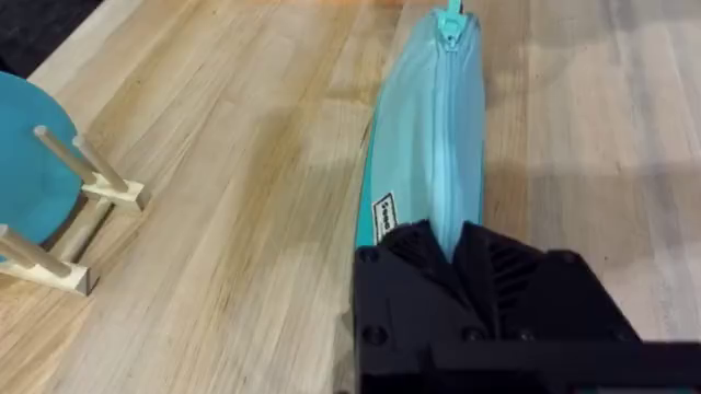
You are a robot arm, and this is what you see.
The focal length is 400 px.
Prompt: what's the real distance pixel (x=171, y=54) to the bag at (x=432, y=142)
[centimeters]
Response: 30.7 cm

Prompt: Please identify which of pixel (x=147, y=109) and the bag at (x=432, y=142) is nearest the camera.
Response: The bag at (x=432, y=142)

Prompt: At what distance from the camera does pixel (x=572, y=280) appear (centimeters)?
Response: 14.5 cm

Prompt: How far back from the lens is pixel (x=171, y=54) (centimeters)?
Response: 38.9 cm

Prompt: Give me the range from the camera to pixel (x=691, y=239). [centimeters]
Response: 29.5 cm

Prompt: What distance is pixel (x=426, y=96) from the camera at (centimeters)?
Response: 21.3 cm

